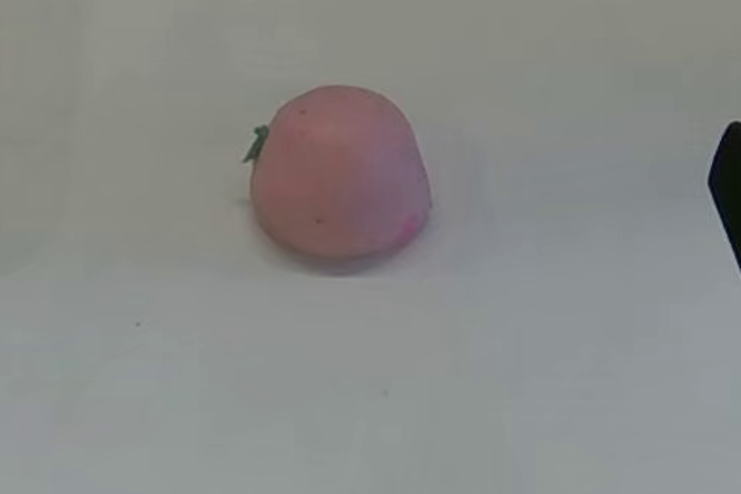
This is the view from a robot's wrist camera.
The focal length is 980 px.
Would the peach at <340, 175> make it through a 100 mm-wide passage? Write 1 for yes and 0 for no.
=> 1
